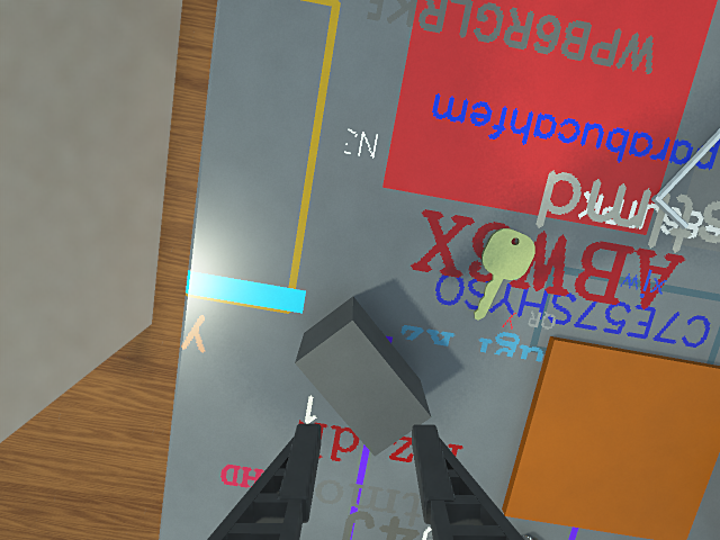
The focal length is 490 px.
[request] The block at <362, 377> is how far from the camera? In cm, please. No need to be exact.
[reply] 22
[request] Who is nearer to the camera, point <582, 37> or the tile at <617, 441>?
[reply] point <582, 37>
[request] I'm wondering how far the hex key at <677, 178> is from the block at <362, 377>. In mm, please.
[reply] 183
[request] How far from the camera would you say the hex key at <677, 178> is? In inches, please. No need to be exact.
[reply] 10
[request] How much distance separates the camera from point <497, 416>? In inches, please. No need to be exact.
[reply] 11
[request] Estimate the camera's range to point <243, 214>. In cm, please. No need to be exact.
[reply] 25
